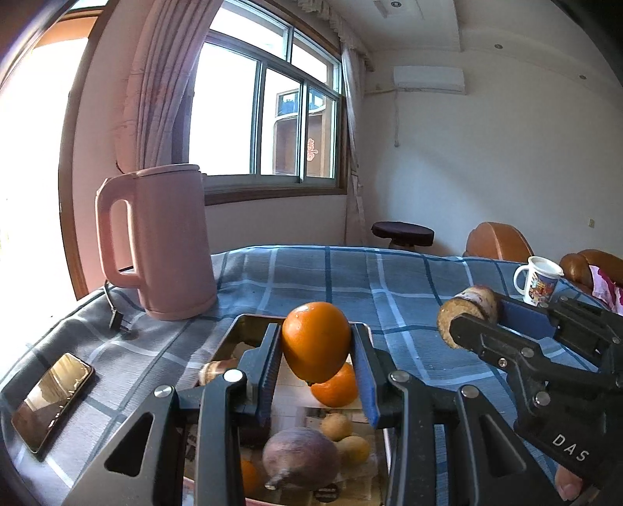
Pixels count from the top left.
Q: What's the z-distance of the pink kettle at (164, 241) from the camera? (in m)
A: around 0.288m
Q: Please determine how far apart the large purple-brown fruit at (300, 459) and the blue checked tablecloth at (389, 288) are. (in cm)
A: around 35.5cm
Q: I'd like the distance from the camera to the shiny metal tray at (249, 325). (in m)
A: around 0.271m
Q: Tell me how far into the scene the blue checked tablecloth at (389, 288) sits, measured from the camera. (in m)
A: around 0.422m
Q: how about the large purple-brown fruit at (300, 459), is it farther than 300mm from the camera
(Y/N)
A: N
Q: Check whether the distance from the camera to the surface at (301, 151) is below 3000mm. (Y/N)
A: Y
